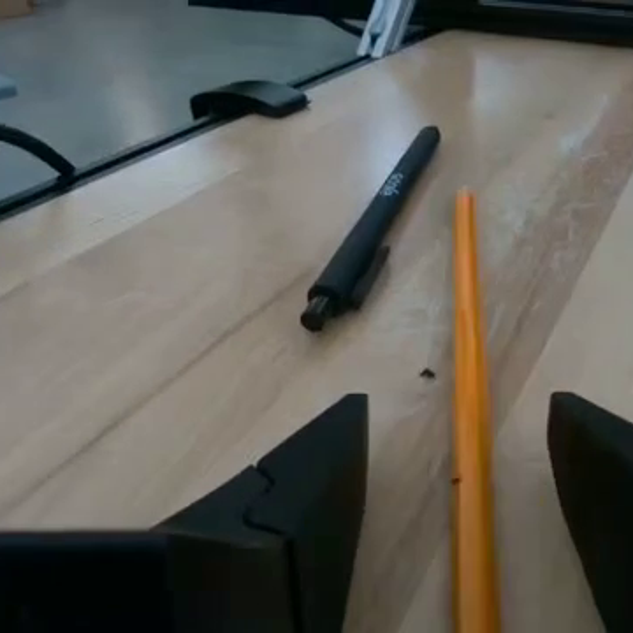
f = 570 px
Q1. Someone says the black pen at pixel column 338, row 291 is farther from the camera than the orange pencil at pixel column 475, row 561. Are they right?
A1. yes

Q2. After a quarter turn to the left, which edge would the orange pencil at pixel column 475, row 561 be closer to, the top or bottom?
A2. top

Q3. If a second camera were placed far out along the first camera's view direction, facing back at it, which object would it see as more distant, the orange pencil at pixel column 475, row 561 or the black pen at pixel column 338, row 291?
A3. the orange pencil

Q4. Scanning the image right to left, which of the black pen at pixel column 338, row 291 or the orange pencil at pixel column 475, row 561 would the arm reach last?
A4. the black pen

